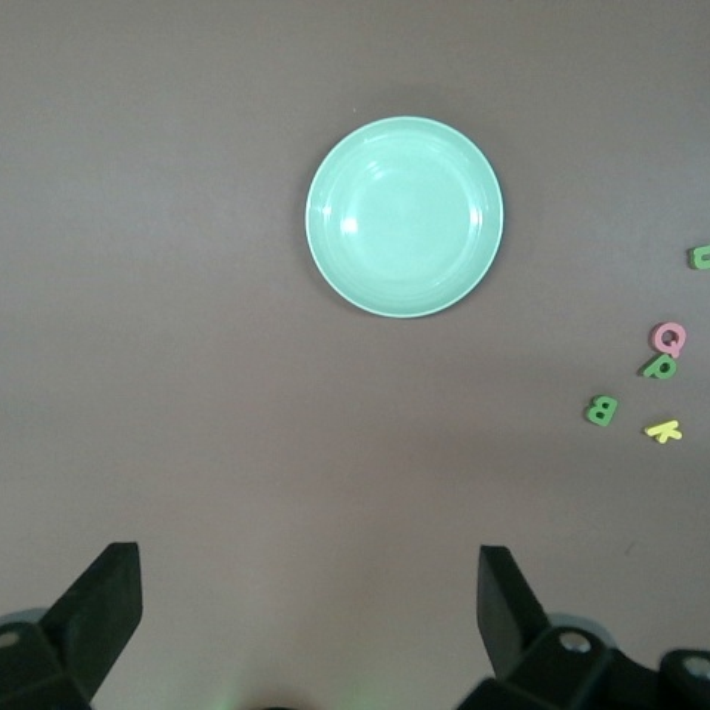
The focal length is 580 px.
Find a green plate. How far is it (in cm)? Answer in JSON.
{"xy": [404, 198], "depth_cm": 59.8}
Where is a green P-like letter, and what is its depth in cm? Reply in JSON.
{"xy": [601, 410], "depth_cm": 62.3}
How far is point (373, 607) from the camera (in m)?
0.672
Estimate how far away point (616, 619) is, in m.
0.662
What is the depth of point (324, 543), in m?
0.663
